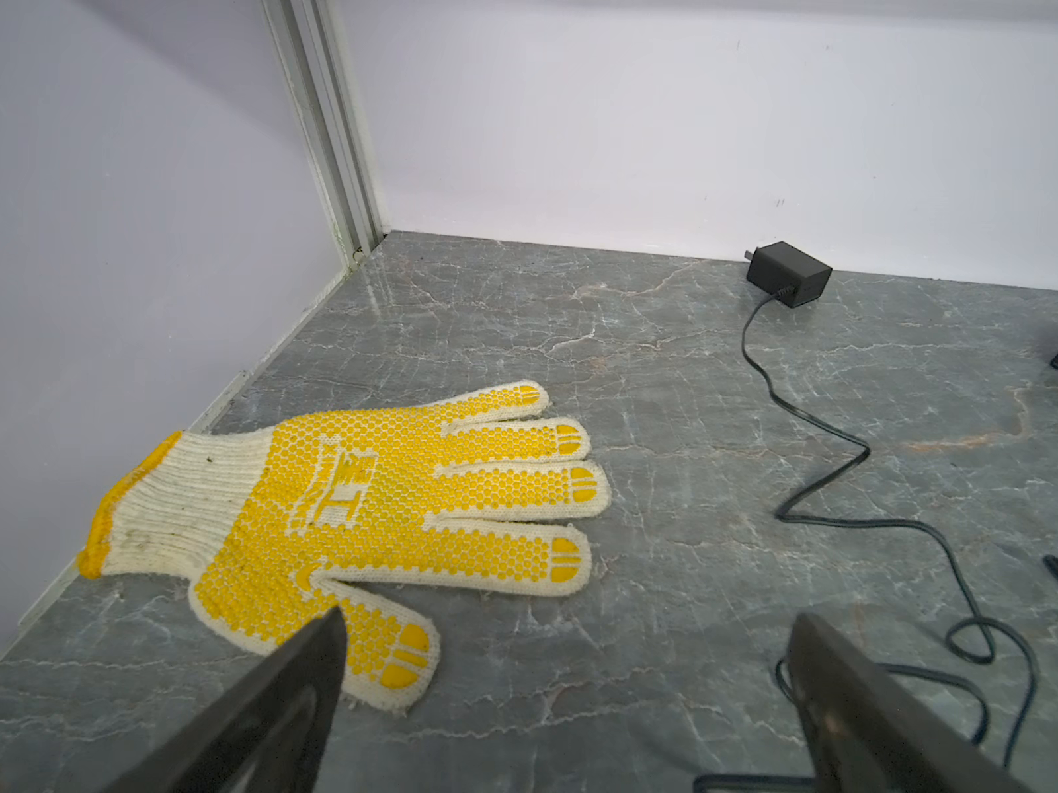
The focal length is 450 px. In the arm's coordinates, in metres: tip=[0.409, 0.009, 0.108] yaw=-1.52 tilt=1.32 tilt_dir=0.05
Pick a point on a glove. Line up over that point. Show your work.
Glove: at (324, 499)
Going straight down, the gripper lands at: (548, 765)
Error right in the image ≈ -0.109 m
Error up in the image ≈ 0.097 m
Image right, in the arm's axes = (cos(yaw), sin(yaw)) = (cos(-1.52), sin(-1.52)) = (0.051, -0.999)
Image up, in the arm's axes = (-sin(yaw), cos(yaw)) = (0.999, 0.051)
Move = error right × image right + error up × image up = -0.109 × (0.051, -0.999) + 0.097 × (0.999, 0.051) = (0.091, 0.114) m
Target = tip + move = (0.409, 0.009) + (0.091, 0.114) = (0.500, 0.123) m
Distance to move = √(0.091² + 0.114²) = 0.146 m
Already lined up (within 0.02 m)? 0.146 ≥ 0.02, so no
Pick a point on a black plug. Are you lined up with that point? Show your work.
Black plug: at (782, 268)
Going straight down, the gripper lands at: (548, 765)
Error right in the image ≈ 0.181 m
Error up in the image ≈ 0.279 m
Image right, in the arm's axes = (cos(yaw), sin(yaw)) = (cos(-1.52), sin(-1.52)) = (0.051, -0.999)
Image up, in the arm's axes = (-sin(yaw), cos(yaw)) = (0.999, 0.051)
Move = error right × image right + error up × image up = 0.181 × (0.051, -0.999) + 0.279 × (0.999, 0.051) = (0.288, -0.167) m
Target = tip + move = (0.409, 0.009) + (0.288, -0.167) = (0.697, -0.158) m
Distance to move = √(0.288² + (-0.167)²) = 0.333 m
Lined up (within 0.02 m)? 0.333 ≥ 0.02, so no
